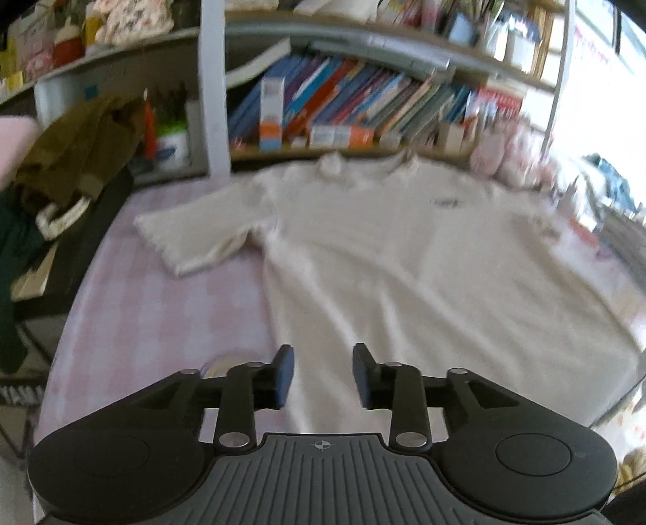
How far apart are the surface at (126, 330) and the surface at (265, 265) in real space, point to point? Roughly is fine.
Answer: Approximately 169 millimetres.
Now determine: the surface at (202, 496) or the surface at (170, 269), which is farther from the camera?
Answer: That's the surface at (170, 269).
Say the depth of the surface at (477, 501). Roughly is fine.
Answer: That's 38 millimetres.
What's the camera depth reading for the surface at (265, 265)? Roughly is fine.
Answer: Close to 335 millimetres.
